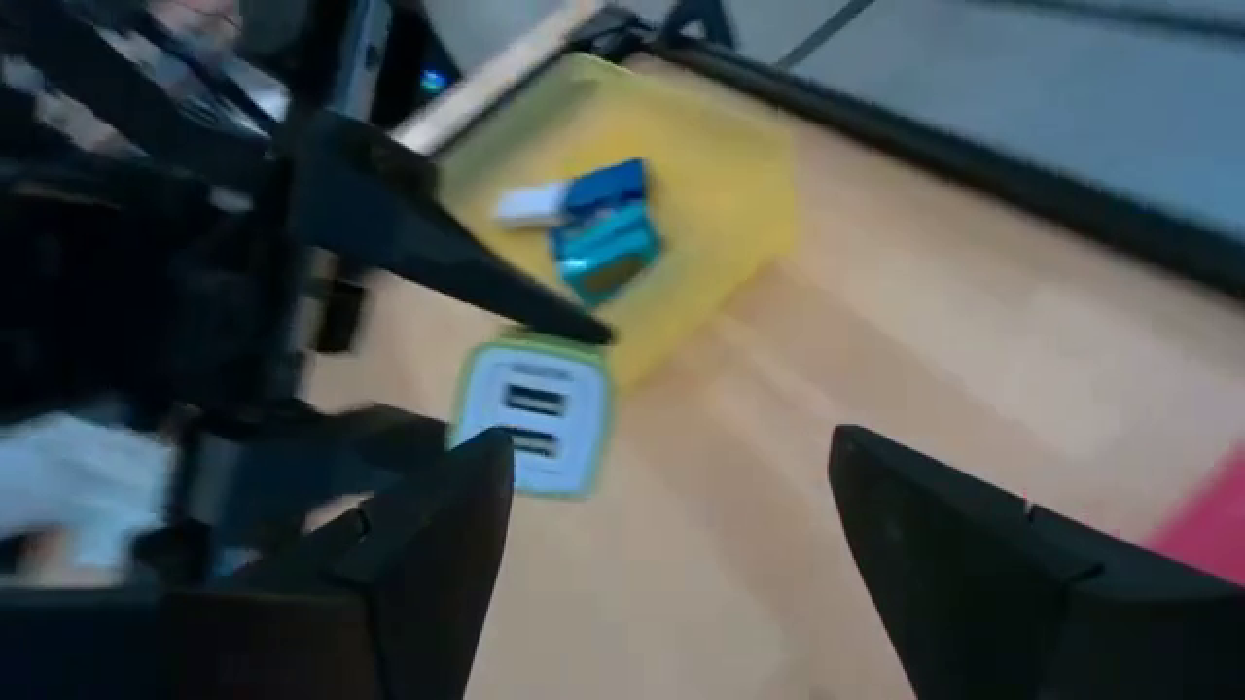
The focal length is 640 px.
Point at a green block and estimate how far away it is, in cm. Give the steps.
Position in the image: (535, 417)
Edges: (458, 395), (607, 432)
Apparent size = sqrt((607 - 458)^2 + (432 - 395)^2) = 154 px
Real size ≈ 3.6 cm
Depth = focal length * real size / apparent size = 640 * 3.6 / 154 = 15.0 cm
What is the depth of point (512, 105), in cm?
51.7
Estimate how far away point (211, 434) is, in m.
0.149
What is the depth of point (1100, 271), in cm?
30.4
